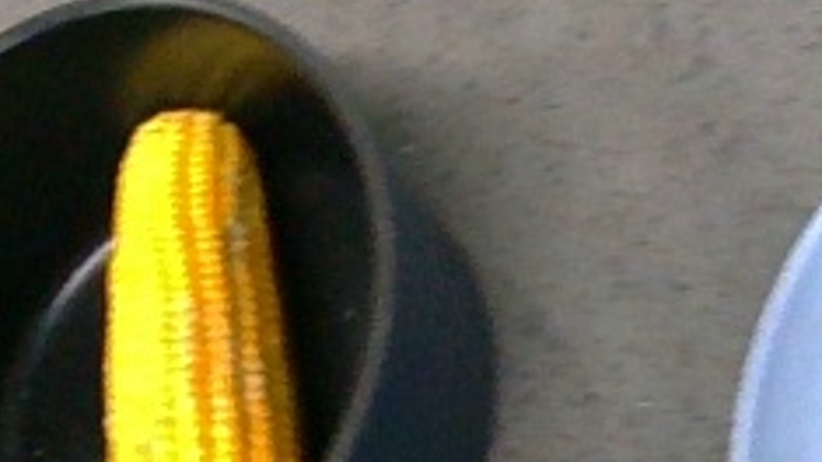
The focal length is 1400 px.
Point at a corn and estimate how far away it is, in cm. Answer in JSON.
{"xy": [204, 432], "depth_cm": 33.9}
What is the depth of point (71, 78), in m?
0.375
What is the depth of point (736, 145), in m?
0.357
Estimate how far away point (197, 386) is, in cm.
34.4
